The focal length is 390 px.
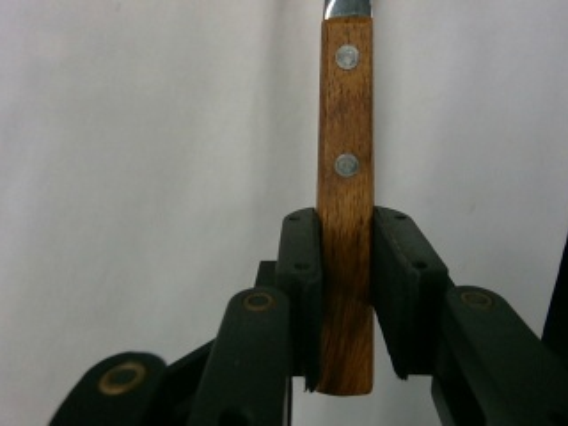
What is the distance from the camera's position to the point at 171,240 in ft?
0.44

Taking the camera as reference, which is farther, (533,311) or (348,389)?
(533,311)

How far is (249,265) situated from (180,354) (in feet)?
0.12

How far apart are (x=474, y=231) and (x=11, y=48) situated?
6.83 inches

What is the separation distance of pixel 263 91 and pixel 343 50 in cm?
5.4

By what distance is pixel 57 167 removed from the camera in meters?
0.14

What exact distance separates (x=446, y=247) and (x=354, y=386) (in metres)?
0.07

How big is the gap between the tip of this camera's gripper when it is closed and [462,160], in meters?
0.05

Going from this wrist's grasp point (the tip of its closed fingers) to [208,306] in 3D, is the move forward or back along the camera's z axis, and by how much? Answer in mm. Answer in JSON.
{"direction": "forward", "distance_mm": 21}

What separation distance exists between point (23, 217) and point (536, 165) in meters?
0.18

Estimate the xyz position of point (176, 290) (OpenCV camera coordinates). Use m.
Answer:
(-0.036, 0.026, 0.134)

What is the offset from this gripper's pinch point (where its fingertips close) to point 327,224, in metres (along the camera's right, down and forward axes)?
(-0.008, -0.005, -0.026)

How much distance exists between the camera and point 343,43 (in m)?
0.09

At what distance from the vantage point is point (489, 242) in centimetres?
12.8

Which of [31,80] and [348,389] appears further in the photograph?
[31,80]

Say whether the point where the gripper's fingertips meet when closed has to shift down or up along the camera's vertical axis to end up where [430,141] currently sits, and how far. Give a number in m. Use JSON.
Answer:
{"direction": "up", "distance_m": 0.033}

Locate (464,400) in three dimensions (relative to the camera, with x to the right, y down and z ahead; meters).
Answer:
(0.029, 0.030, 0.059)

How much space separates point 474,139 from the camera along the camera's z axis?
13.0 cm

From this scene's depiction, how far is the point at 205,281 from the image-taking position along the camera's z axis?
0.13 meters

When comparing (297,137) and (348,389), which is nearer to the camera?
(348,389)

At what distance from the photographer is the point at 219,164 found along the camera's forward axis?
135mm

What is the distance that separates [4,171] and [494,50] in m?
0.18

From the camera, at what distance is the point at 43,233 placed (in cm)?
13.8

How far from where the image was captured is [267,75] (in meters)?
0.14

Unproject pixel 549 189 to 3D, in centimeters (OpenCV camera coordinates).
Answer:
(9.3, -0.8, 12.7)
